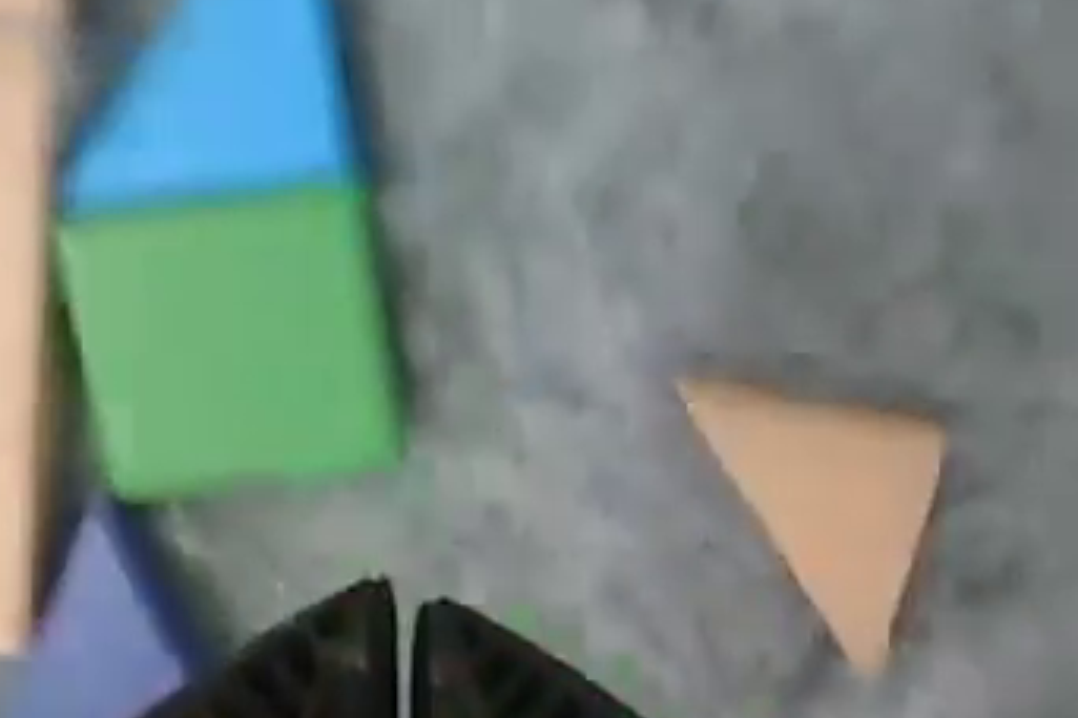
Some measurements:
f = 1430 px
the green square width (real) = 0.035m.
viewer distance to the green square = 0.161m.
